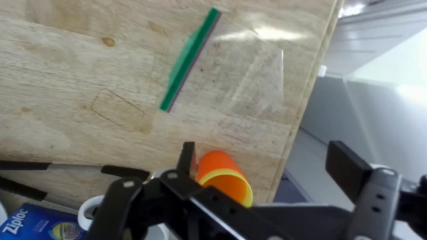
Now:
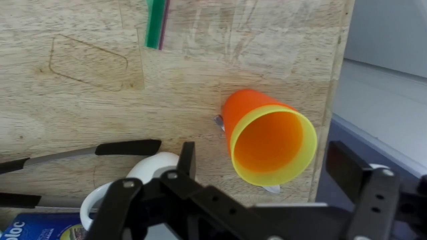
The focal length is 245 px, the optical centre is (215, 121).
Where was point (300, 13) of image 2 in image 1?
[266, 111]
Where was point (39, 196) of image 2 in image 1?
[46, 193]
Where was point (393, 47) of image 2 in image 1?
[346, 141]
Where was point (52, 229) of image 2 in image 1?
[47, 221]
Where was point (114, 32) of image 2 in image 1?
[141, 95]
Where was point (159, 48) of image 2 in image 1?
[167, 111]
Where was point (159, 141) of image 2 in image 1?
[148, 173]
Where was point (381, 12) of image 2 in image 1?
[338, 113]
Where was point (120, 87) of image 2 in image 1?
[133, 129]
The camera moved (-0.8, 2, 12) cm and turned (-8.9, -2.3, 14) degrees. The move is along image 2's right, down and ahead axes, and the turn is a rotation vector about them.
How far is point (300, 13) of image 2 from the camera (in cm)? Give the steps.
In image 1: (266, 111)
Lens distortion: small
With the camera's turn undone = (266, 111) rotated by (8.9, 2.3, -14) degrees = (269, 59)
Parallax in y = 59 − 13 = 46 px
Pixels from centre = 59 − 121 = -62 px
Depth = (focal length × move down − pixels from centre × move ahead) ÷ parallax = (245 × 2 − (-62) × 12) ÷ 46 = (490 − (-744)) ÷ 46 = 1234 ÷ 46 = 26.8 cm
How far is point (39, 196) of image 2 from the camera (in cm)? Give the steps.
In image 1: (46, 193)
Lens distortion: small
With the camera's turn undone = (46, 193) rotated by (8.9, 2.3, -14) degrees = (83, 187)
Parallax in x = 83 − 39 = 44 px
Pixels from centre = 83 − 215 = -132 px
Depth = (focal length × move right − pixels from centre × move ahead) ÷ parallax = (245 × (-0.8) − (-132) × 12) ÷ 44 = (-196 − (-1584)) ÷ 44 = 1388 ÷ 44 = 31.5 cm
